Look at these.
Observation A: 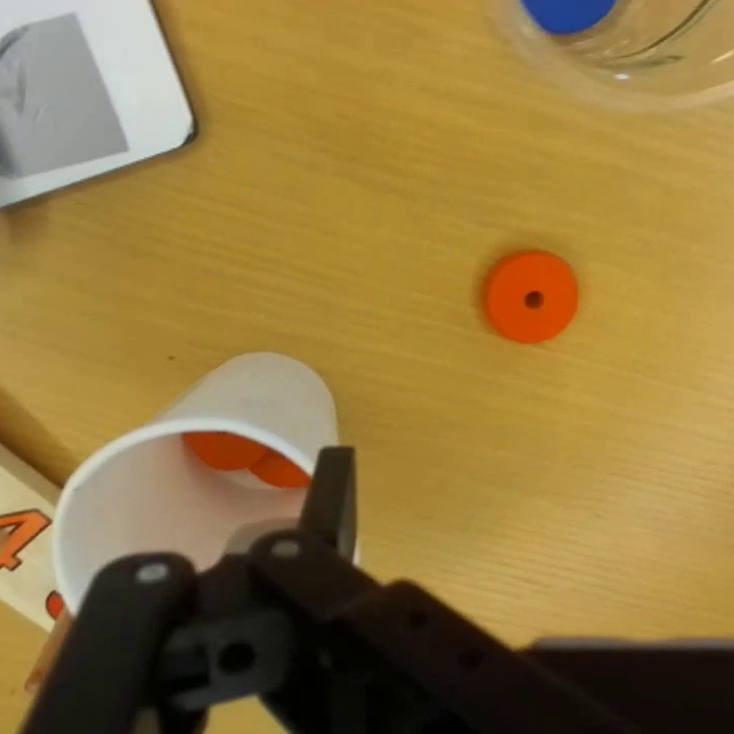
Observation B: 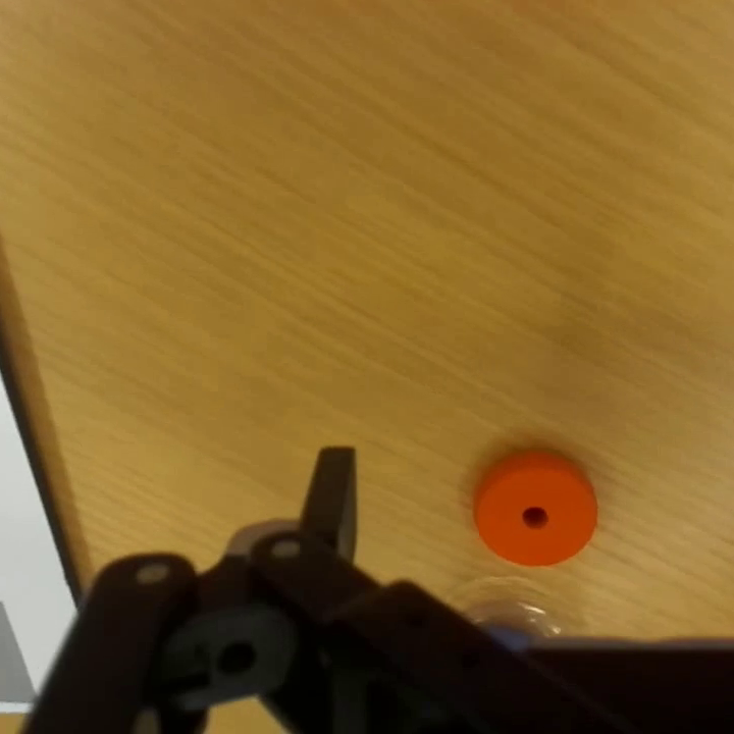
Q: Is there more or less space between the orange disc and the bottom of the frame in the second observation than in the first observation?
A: less
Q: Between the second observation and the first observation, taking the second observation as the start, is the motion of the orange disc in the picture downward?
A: no
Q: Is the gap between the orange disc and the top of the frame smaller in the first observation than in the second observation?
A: yes
